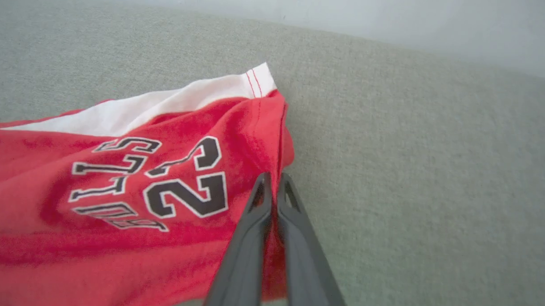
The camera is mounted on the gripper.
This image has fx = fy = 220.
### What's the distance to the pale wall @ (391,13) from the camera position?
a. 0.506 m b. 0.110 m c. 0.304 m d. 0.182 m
c

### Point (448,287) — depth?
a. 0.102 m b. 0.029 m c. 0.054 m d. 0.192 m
a

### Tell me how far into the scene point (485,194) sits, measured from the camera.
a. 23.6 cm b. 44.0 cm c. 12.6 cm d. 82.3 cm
c

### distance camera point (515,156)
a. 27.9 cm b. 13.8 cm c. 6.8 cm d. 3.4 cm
b

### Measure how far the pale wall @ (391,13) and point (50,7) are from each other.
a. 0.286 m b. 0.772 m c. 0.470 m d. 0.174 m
c

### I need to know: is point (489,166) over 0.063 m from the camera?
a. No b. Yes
b

